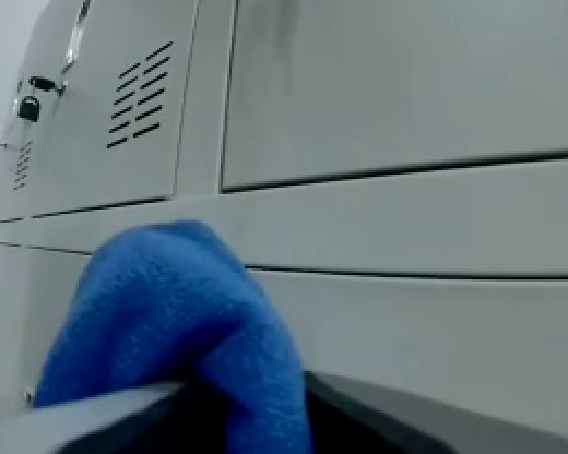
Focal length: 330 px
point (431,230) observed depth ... 9.1 cm
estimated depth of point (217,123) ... 14.6 cm
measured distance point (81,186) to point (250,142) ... 16.7 cm
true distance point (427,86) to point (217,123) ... 9.2 cm
